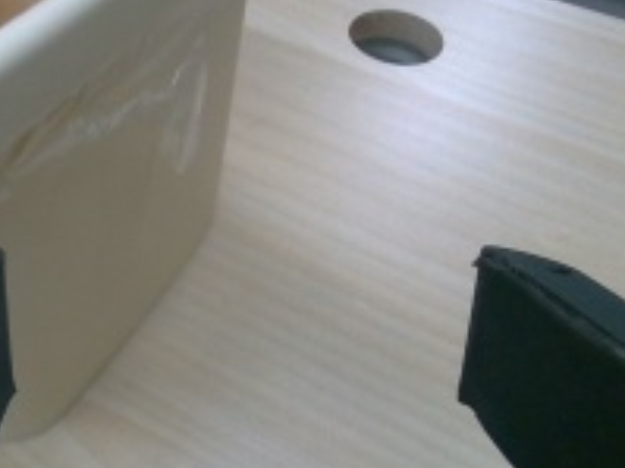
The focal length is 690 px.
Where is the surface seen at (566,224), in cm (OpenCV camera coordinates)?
(10.3, -0.4, 31.1)

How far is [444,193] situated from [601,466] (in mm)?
237

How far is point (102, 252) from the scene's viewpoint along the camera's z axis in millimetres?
186

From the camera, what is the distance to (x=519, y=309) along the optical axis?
3.62 inches

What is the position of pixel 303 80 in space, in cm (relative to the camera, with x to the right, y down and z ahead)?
(-0.6, -7.7, 34.7)

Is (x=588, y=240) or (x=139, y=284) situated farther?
(x=588, y=240)

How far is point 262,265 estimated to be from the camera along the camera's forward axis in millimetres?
271

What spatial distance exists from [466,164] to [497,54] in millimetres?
90

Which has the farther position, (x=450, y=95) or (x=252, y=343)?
(x=450, y=95)

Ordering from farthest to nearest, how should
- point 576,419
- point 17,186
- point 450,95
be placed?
point 450,95, point 17,186, point 576,419

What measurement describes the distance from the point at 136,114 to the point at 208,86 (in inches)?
1.66

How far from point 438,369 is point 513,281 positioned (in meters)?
0.170

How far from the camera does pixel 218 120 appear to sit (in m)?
0.226

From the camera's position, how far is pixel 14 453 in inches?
8.17

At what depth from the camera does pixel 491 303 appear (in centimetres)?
9.7

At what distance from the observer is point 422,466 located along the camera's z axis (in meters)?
0.232

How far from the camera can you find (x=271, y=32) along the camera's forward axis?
1.206ft

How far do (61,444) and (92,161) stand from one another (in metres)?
0.109

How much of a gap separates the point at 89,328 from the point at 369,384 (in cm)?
10.0

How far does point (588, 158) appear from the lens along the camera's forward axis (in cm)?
34.0

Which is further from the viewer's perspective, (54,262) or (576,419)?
(54,262)

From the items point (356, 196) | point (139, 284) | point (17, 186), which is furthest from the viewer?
point (356, 196)

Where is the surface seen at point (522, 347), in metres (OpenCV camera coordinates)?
(0.025, 0.014, 0.091)
